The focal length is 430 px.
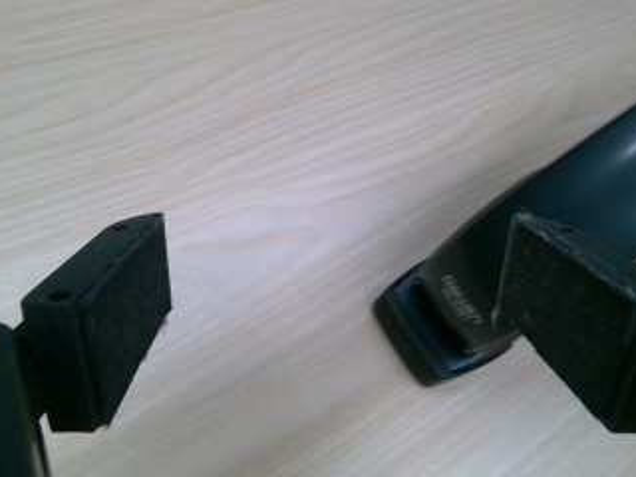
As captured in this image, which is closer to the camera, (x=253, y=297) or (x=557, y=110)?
(x=253, y=297)

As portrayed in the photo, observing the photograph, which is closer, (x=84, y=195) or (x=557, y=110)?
(x=84, y=195)

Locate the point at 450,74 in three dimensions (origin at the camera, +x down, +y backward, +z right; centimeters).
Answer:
(-11.3, -29.9, 9.1)

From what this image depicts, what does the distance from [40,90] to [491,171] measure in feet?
0.85

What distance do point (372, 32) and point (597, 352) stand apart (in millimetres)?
284

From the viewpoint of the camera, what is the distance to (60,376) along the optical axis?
69 mm

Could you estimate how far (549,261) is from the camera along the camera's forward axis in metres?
0.09

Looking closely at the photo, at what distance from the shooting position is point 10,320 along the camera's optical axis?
17.1 cm

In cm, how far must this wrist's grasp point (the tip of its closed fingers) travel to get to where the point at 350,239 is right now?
10.8

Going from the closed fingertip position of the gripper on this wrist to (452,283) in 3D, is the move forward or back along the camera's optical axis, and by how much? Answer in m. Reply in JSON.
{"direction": "forward", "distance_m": 0.051}

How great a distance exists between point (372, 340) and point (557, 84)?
0.812 feet

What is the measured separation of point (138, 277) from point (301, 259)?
0.12 m

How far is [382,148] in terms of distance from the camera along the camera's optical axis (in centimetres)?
25.3

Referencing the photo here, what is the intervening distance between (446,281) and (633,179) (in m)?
0.07

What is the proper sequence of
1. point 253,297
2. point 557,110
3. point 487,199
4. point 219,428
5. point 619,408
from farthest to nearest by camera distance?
point 557,110, point 487,199, point 253,297, point 219,428, point 619,408

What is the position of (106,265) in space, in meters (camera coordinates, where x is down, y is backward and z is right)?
(0.005, -0.077, -0.039)

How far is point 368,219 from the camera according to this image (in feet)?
0.74

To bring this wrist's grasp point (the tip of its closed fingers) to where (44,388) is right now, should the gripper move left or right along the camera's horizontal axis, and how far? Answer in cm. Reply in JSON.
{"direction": "left", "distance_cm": 5.1}

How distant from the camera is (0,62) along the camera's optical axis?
0.23m

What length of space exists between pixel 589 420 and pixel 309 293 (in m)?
0.14

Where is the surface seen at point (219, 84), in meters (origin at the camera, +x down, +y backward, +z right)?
(-0.092, -0.256, -0.059)

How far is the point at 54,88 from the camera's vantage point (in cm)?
23.2

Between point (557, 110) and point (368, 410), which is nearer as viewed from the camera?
point (368, 410)

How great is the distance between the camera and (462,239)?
15.5 cm

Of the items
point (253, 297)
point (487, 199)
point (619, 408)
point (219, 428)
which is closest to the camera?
point (619, 408)

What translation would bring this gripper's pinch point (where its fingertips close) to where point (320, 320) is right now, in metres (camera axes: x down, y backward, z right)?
(0.035, -0.083, -0.006)

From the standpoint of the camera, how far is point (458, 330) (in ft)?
0.56
